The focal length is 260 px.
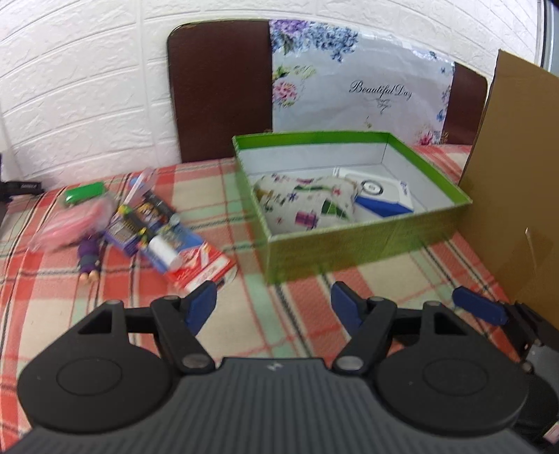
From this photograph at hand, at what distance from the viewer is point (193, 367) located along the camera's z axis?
5.7 cm

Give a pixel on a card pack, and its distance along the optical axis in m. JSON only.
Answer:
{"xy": [122, 234], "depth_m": 0.279}

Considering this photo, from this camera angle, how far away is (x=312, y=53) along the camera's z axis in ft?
1.237

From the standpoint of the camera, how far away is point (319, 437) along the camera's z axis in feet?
0.122

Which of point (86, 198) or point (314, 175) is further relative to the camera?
point (314, 175)

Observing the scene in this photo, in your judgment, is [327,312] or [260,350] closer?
[260,350]

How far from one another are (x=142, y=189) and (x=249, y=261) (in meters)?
0.176

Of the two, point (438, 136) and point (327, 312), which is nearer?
point (327, 312)

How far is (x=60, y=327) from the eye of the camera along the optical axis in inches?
7.50

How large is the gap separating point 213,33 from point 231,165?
0.233m

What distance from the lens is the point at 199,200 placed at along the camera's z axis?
0.357m

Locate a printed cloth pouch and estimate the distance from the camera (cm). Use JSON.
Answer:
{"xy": [304, 206], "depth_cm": 27.0}

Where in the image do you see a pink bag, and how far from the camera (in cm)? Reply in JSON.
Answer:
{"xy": [70, 227], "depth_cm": 25.5}

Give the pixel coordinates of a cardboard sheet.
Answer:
(517, 175)

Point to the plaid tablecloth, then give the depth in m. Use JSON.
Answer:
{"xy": [307, 297], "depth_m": 0.247}

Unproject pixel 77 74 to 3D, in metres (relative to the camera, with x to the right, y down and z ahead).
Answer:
(-0.334, -0.258, 0.290)

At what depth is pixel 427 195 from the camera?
352 mm

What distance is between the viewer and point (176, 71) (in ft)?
1.138

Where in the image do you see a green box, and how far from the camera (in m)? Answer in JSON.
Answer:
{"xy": [367, 244], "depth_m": 0.250}

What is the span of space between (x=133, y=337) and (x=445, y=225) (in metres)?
0.369

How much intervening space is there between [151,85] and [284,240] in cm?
36.0

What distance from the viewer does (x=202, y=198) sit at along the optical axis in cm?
36.2

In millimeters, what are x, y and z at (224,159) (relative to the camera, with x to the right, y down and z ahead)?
(-91, -123, 463)
